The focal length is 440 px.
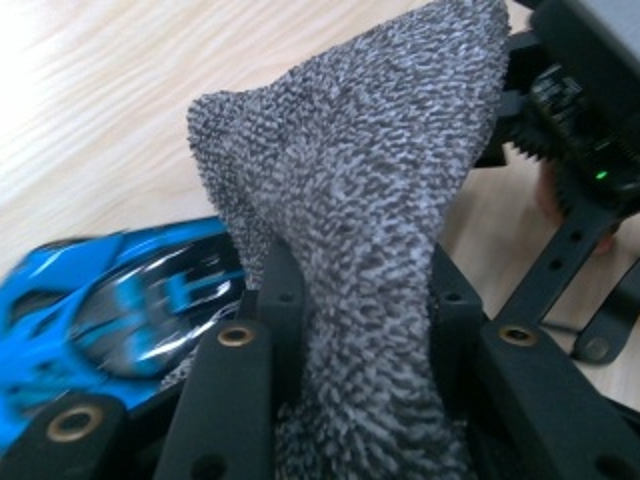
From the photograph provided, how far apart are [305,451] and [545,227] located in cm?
19.7

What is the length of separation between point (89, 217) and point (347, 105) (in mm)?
127

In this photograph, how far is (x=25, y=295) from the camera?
0.419 feet

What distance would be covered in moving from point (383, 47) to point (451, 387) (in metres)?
0.071

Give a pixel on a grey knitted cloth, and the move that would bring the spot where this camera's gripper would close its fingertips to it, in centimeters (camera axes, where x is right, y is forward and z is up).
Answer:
[355, 201], offset (0.0, -3.7, 1.4)

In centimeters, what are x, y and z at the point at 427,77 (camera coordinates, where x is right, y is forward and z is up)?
(2.1, 8.7, 3.2)

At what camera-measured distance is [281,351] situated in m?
0.075

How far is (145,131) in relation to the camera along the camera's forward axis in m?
0.196

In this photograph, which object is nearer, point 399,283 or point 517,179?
point 399,283

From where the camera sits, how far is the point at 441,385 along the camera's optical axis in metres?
0.075

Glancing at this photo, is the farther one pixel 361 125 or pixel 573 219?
pixel 573 219

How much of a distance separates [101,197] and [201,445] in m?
0.153

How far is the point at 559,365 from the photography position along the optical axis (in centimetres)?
6.4

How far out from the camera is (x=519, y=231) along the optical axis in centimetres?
21.9

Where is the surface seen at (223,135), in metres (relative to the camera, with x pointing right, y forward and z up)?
(-0.026, 0.114, 0.028)

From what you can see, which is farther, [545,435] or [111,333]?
[111,333]

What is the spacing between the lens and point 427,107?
0.273ft

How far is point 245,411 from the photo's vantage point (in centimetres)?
5.4
